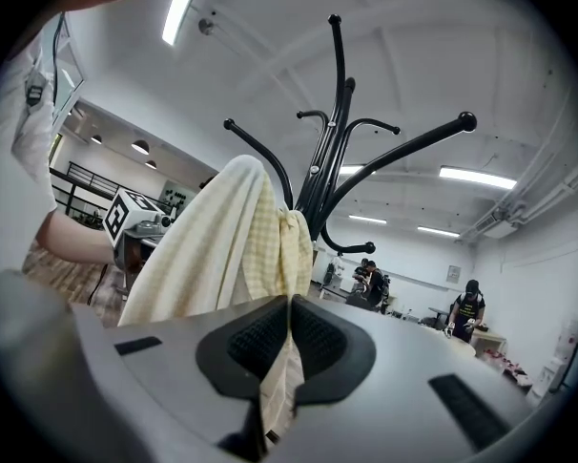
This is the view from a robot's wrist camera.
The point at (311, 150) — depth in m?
about 3.17 m
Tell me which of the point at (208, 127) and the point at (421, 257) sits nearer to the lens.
the point at (208, 127)
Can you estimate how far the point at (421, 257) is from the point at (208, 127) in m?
about 6.87 m
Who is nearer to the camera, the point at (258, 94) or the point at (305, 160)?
the point at (258, 94)
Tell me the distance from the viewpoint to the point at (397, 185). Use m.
about 2.95 m
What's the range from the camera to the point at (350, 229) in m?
about 5.54 m
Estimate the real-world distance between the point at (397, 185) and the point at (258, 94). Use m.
about 3.67 m
